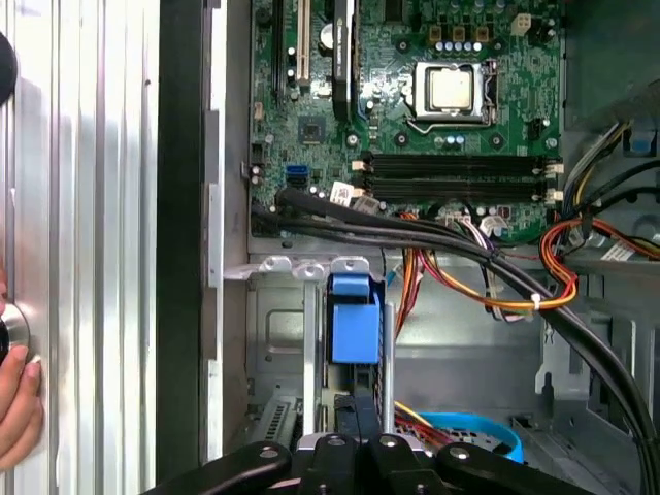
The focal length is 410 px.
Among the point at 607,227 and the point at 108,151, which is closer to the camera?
the point at 607,227

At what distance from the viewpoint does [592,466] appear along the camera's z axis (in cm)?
27.3

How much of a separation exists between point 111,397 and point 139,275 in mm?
109

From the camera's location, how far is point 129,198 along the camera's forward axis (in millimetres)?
349

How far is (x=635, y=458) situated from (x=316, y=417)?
0.20 metres

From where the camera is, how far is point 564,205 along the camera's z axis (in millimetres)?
315

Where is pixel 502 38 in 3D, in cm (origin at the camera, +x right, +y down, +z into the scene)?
(13.8, -17.1, 32.3)

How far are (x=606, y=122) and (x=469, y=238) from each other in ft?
0.51

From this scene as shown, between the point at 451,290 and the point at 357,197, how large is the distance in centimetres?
11.5

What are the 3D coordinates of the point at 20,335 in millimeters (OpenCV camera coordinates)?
(-269, 72, 349)

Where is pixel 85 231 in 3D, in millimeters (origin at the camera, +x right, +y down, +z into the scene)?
(-213, -18, 351)

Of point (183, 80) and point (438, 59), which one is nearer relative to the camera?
point (183, 80)

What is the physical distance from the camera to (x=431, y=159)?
319 millimetres

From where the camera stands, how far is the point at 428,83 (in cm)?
32.1

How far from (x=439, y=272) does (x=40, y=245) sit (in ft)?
1.10

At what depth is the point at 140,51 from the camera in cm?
34.8

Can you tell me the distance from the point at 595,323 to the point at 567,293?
4.52 inches

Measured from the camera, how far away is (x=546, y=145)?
32.2 centimetres

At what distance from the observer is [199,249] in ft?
0.56

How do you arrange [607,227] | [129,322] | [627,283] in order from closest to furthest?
1. [627,283]
2. [607,227]
3. [129,322]

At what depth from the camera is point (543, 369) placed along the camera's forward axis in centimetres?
28.2

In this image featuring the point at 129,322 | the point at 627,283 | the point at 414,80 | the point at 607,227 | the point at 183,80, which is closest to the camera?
the point at 183,80
